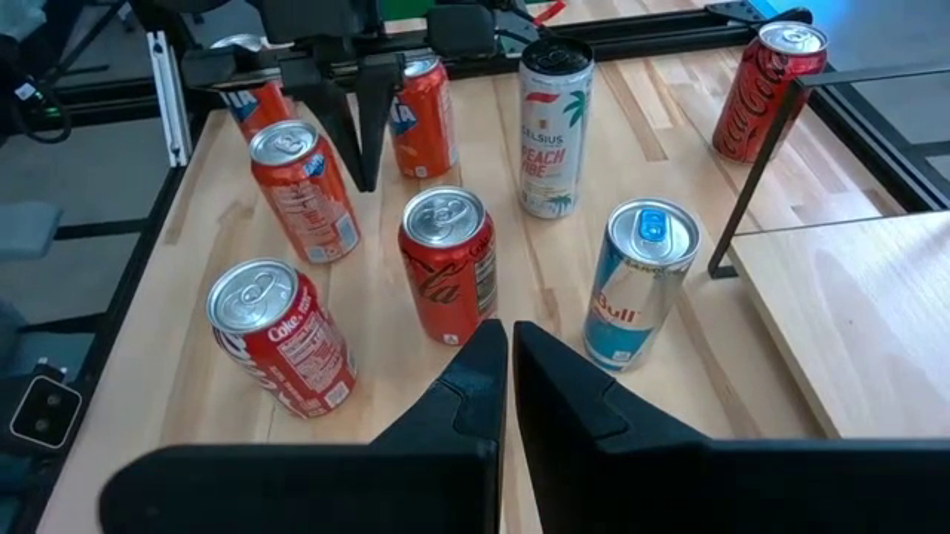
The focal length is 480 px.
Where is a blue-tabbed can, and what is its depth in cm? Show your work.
Location: (650, 236)
Edge pixels: (595, 275), (677, 294)
Span in the image = √((677 - 595)² + (294 - 275)²) = 84 px
Actual span ≈ 5.0 cm
Distance = focal length · actual span / span in the image = 480 · 5.0 / 84 = 28.6 cm
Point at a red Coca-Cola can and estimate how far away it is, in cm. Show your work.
Location: (278, 334)
Edge pixels: (248, 372), (318, 302)
Span in the image = √((318 - 248)² + (372 - 302)²) = 99 px
Actual span ≈ 5.9 cm
Distance = focal length · actual span / span in the image = 480 · 5.9 / 99 = 28.6 cm
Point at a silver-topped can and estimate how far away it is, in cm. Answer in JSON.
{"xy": [555, 71], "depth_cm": 35.3}
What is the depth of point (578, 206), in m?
0.47
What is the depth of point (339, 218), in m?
0.42
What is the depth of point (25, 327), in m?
0.68
